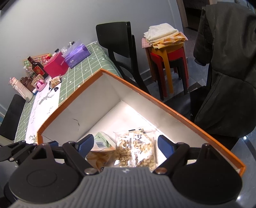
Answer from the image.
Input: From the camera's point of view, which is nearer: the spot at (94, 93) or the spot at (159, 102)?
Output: the spot at (159, 102)
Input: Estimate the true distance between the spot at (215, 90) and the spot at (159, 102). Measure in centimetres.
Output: 33.0 centimetres
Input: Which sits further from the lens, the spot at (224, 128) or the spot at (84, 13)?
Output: the spot at (84, 13)
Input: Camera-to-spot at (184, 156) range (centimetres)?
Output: 7.3 centimetres
